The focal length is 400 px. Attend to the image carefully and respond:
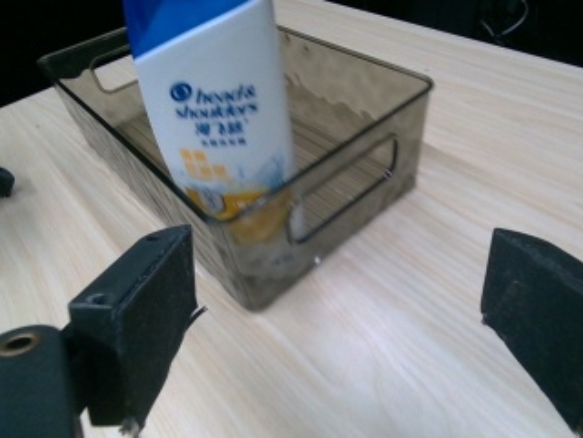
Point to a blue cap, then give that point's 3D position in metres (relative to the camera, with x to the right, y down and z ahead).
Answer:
(173, 19), at (-0.040, -0.068, 0.135)

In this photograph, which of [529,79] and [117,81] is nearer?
[529,79]

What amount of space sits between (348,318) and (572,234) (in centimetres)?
14.7

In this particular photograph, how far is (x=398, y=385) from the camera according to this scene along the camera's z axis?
0.189m

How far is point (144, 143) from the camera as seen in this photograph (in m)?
0.351

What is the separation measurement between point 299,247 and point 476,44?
0.333 m

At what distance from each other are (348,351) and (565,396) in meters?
0.139

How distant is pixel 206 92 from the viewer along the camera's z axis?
5.81 inches

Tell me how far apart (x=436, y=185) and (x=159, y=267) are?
0.239 metres

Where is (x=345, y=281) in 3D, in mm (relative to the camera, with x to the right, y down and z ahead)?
(32, 37, 232)

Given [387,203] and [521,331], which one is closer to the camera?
[521,331]

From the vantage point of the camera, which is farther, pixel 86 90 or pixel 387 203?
pixel 86 90

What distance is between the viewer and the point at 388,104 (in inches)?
10.28

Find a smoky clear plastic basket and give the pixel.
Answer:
(352, 110)

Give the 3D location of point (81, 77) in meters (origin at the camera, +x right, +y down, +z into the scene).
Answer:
(-0.177, -0.119, 0.335)

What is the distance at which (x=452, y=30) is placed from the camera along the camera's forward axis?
4.159 ft

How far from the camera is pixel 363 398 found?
18.6 centimetres

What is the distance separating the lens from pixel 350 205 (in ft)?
0.758

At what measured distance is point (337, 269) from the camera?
0.782 ft
